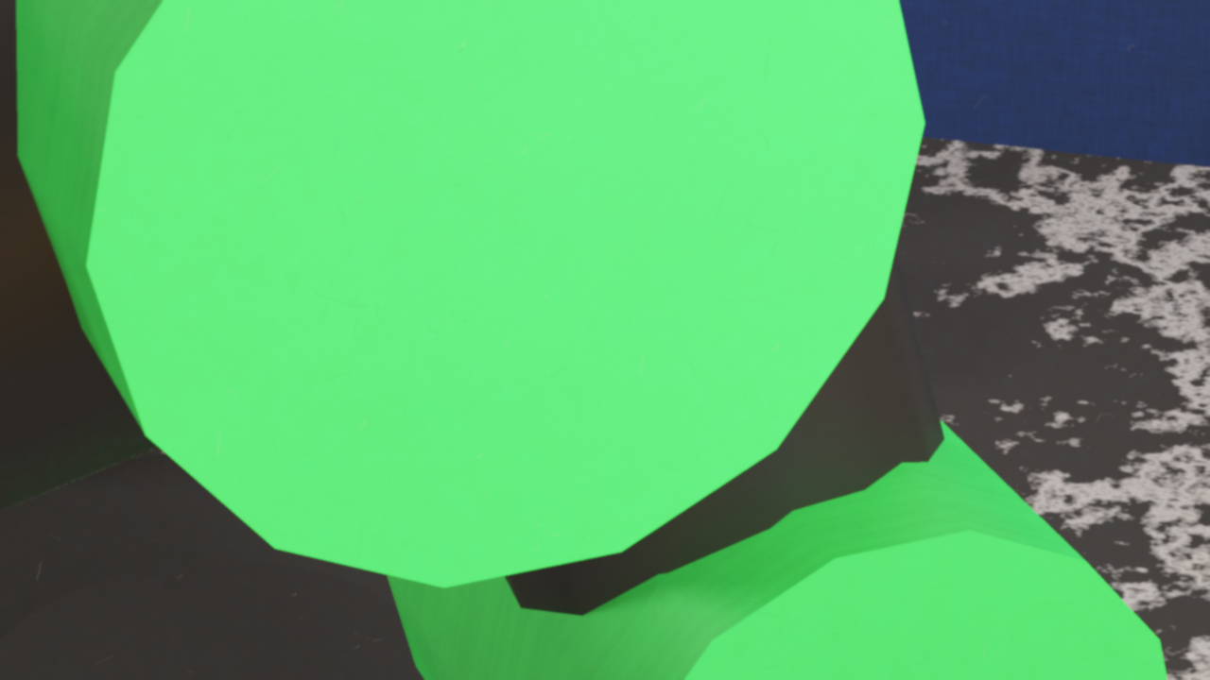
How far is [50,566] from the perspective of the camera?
1.003 metres

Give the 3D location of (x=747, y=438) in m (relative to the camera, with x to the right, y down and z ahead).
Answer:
(0.018, 0.012, 0.459)

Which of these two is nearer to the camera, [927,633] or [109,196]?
[109,196]

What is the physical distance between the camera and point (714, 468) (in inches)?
18.08

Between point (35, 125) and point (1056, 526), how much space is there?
0.619m

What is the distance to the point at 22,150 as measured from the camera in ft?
1.459

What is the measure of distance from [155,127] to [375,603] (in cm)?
58.2

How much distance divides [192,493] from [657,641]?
18.02 inches

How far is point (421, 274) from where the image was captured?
433 millimetres

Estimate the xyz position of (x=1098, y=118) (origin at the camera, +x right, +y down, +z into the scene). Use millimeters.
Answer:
(204, -92, 1538)

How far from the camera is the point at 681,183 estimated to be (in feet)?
1.447

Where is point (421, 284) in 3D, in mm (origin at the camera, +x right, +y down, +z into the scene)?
(-21, -6, 434)

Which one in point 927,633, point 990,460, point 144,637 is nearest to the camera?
point 927,633

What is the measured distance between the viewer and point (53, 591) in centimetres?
99.7

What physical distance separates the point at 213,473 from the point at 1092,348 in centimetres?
71.3

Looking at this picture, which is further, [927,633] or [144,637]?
[144,637]

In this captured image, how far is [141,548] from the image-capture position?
1013mm

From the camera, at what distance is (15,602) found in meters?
0.990

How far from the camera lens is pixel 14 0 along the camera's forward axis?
0.450 m

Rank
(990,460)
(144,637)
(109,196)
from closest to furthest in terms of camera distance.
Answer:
(109,196) < (144,637) < (990,460)

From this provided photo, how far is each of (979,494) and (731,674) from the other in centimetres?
5.7

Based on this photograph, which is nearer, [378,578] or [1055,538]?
[1055,538]

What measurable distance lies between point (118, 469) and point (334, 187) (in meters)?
0.623
